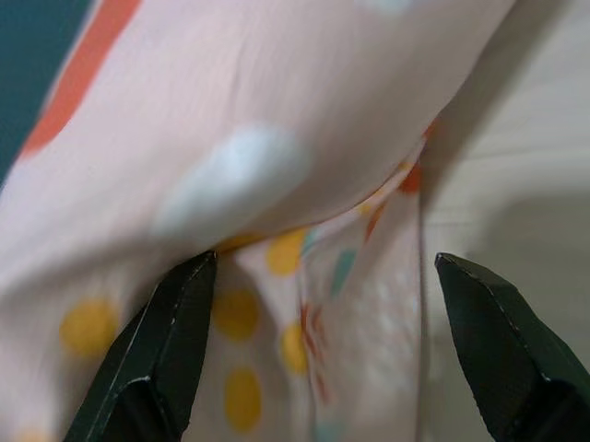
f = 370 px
Question: Quick one: depth of the spot at pixel (113, 157) in cm? A rough figure will do. Leave out the unit.
Answer: 8

Question: the depth at the spot at pixel (104, 373) in cm? A rough figure will do. Leave out the unit.
Answer: 7

Question: Depth reading at the spot at pixel (92, 222) in cm? A rough figure will do. Leave out the unit.
Answer: 8

Question: Looking at this photo, what's the depth of the spot at pixel (378, 23) in cm? A rough figure will do. Leave out the unit.
Answer: 7

Question: What is the distance between the camera and the spot at pixel (83, 145) in cm? A rough figure will do. Leave out the unit.
Answer: 8

Question: Checking: how far is the spot at pixel (23, 400) from my camera right now in cm? A rough figure will do. Leave out the unit.
Answer: 7

Question: Need depth of the spot at pixel (219, 80) from the camera. (in cm) A rough figure will do. Leave out the unit.
Answer: 7

